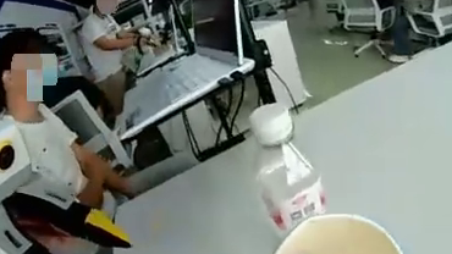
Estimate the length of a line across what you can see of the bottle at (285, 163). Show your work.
True size ~ 4.4 cm
Edge pixels: (256, 177), (303, 155)
Size in the image = sqrt((303 - 256)**2 + (177 - 155)**2) = 52 px
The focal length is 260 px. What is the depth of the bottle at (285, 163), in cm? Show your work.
Distance = focal length * true size / size in the image = 260 * 4.4 / 52 = 22.0 cm
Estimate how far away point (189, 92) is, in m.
0.40
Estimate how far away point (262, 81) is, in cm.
61.2
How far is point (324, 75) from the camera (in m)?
2.67
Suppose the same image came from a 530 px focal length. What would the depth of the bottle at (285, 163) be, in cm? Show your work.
Distance = focal length * true size / size in the image = 530 * 4.4 / 52 = 44.8 cm
